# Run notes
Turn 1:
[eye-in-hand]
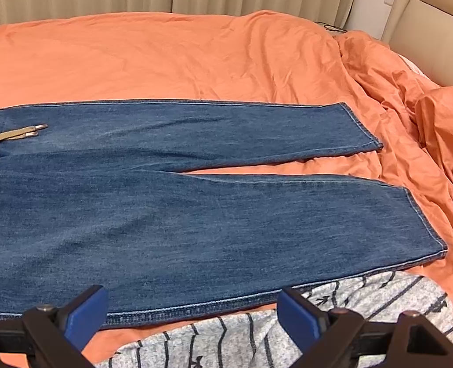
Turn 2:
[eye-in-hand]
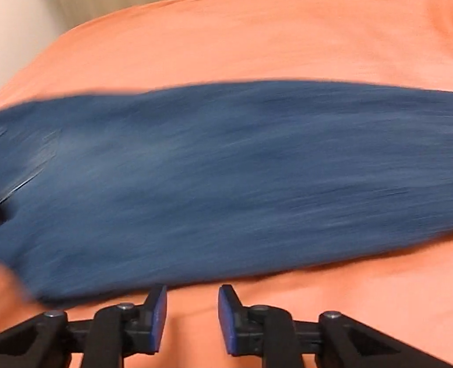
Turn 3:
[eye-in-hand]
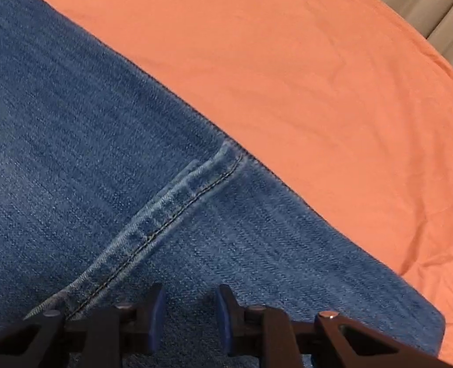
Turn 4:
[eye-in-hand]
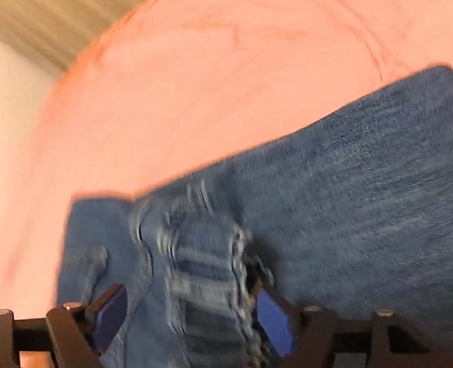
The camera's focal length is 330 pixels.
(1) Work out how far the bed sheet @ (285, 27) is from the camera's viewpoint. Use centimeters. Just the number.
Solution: 34.4
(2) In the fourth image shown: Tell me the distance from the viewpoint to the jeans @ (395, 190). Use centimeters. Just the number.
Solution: 19.2
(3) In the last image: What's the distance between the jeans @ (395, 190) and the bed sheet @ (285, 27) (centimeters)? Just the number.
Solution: 24.2
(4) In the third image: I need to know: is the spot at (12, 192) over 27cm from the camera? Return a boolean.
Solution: false
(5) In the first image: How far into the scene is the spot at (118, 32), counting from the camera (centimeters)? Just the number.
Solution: 90.7
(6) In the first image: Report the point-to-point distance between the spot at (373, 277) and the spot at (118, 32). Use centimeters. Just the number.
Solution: 95.3
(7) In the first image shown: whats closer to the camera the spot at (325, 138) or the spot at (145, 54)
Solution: spot at (325, 138)
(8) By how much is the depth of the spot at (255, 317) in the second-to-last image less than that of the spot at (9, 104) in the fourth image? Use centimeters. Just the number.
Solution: 124.4
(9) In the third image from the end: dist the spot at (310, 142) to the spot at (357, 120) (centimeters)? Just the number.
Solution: 5.3
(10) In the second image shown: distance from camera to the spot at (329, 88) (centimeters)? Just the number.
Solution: 29.4
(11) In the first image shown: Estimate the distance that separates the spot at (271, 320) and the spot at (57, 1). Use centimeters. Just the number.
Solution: 181.1
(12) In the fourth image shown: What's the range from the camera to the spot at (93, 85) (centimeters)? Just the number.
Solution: 67.8
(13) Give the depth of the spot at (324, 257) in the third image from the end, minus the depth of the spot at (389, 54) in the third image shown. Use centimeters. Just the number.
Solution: -25.1
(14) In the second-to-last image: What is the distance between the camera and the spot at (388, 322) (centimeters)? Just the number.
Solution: 15.8
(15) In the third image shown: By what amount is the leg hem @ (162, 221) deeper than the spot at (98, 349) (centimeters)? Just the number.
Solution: 8.9
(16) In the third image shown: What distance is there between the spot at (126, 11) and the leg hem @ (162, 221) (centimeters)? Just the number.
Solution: 20.6
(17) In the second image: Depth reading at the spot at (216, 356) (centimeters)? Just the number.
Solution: 13.8
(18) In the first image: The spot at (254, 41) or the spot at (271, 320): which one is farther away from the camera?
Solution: spot at (254, 41)
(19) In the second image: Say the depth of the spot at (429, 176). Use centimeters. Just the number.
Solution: 19.8
